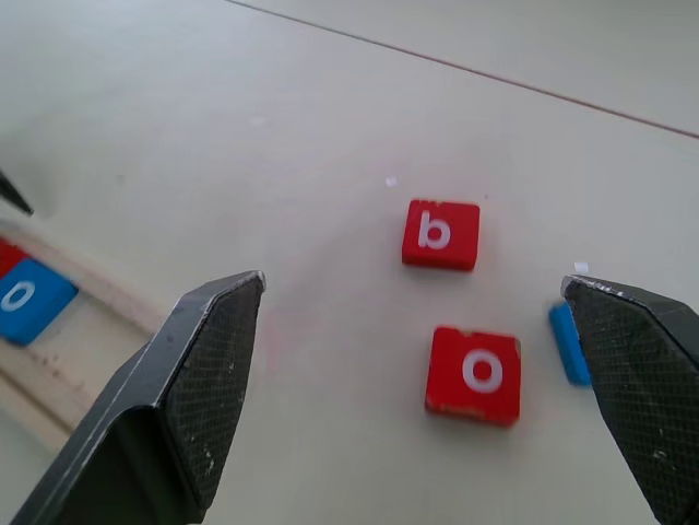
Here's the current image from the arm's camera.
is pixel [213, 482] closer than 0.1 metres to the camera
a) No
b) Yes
b
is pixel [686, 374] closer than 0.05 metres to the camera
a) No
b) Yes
a
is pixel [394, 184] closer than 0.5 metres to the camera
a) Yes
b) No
a
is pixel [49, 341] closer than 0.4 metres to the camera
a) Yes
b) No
a
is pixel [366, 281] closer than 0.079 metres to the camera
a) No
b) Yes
a
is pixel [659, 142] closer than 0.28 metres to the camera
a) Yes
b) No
a
